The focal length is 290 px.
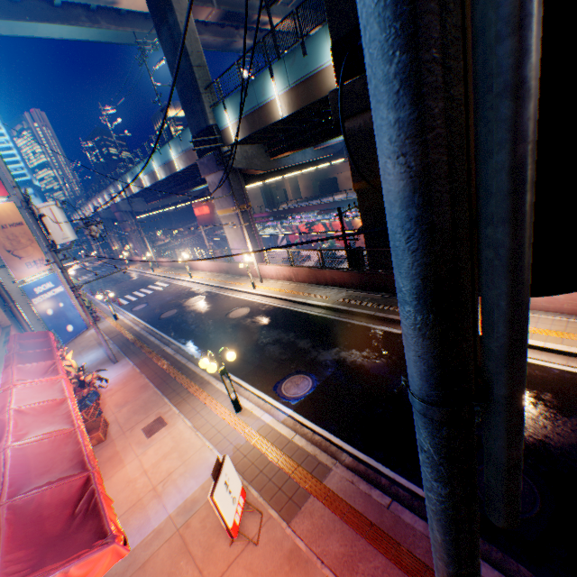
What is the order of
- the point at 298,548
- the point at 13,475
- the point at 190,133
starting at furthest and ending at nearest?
the point at 190,133 → the point at 298,548 → the point at 13,475

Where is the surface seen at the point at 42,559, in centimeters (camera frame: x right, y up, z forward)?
(-236, -260, 277)

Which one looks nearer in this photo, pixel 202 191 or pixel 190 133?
pixel 190 133

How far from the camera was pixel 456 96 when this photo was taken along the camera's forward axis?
636 mm

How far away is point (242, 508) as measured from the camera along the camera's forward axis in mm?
5746

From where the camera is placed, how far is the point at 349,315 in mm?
13172

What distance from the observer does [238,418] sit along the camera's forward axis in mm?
8773

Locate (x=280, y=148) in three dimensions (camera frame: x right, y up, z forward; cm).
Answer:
(-59, 1076, 2214)

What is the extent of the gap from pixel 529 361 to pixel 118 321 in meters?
22.6

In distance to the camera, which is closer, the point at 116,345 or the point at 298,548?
the point at 298,548

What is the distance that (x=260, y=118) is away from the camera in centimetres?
1780

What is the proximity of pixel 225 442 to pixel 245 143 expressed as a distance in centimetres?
2034

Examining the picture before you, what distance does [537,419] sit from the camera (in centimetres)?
662

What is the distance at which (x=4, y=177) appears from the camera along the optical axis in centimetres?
1745

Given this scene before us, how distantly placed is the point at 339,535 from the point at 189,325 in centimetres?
1379

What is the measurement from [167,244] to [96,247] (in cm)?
3113

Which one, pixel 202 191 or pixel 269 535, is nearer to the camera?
pixel 269 535

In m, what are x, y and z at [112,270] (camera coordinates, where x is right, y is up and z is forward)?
(-28.39, 2.98, 46.47)

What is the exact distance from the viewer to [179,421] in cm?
935

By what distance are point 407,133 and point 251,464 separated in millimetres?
8191

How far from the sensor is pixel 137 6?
25406 mm

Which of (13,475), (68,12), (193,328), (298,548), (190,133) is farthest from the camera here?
(68,12)

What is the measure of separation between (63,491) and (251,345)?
958cm
